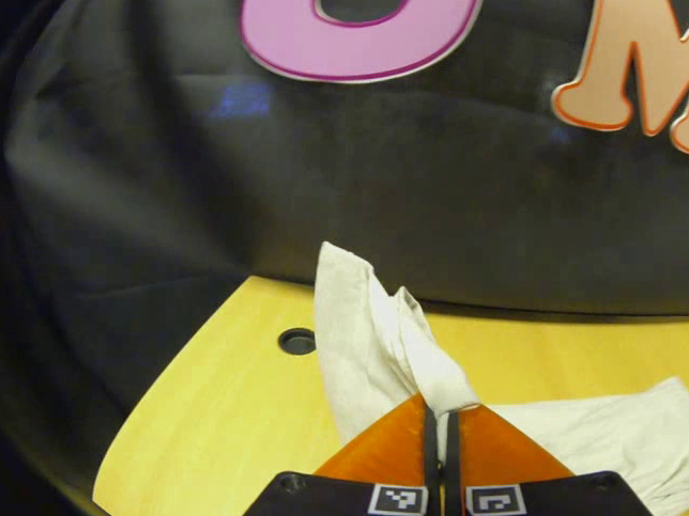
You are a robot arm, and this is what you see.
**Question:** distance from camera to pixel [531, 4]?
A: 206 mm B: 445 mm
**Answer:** A: 206 mm

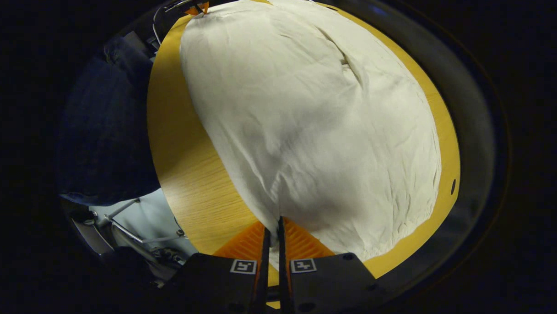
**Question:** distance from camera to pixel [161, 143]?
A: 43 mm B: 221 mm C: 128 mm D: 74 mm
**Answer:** C: 128 mm

